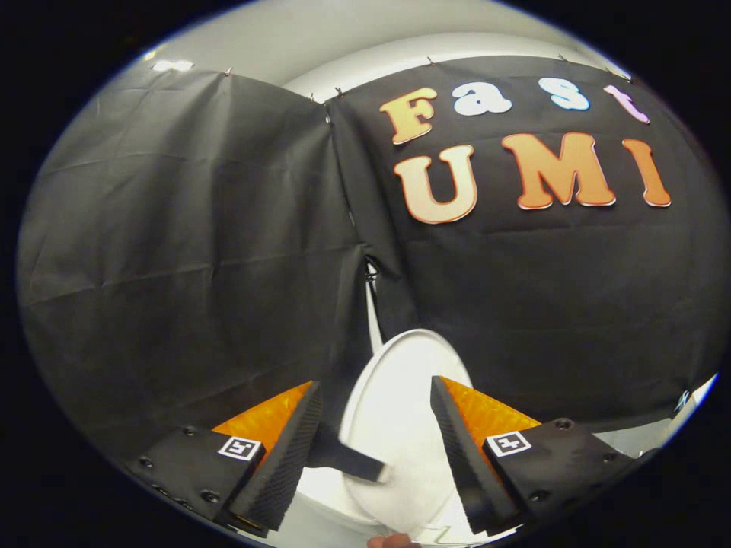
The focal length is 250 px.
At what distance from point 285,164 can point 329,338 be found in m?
0.848

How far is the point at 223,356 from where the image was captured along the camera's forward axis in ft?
1.994

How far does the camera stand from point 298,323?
86.8 centimetres

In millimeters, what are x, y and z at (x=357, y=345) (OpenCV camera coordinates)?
(-40, 382, 1126)

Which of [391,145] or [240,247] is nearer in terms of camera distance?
[240,247]

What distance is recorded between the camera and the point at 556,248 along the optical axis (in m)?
0.695

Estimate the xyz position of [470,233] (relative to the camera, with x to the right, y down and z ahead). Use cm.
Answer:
(40.9, -18.8, 91.0)

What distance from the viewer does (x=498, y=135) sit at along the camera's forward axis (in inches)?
28.34

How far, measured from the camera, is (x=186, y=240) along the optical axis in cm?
56.7

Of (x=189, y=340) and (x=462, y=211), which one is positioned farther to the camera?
(x=462, y=211)

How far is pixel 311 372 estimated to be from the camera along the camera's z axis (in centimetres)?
87.1

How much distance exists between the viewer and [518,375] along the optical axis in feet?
2.819

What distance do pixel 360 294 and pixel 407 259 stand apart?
0.298 meters

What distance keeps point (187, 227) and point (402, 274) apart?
96.0 centimetres

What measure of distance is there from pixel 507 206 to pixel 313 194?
79.5 cm

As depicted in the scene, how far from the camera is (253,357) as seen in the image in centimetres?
69.1

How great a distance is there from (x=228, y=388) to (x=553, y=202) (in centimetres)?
127.4

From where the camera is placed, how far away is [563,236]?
0.667 metres

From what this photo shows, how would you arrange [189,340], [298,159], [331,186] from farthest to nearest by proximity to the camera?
1. [331,186]
2. [298,159]
3. [189,340]

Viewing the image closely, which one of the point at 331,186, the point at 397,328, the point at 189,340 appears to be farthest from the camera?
the point at 397,328

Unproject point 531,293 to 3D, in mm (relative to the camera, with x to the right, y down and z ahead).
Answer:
(624, 77, 787)

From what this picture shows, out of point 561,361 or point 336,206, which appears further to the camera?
point 336,206

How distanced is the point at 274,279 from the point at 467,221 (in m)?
0.760
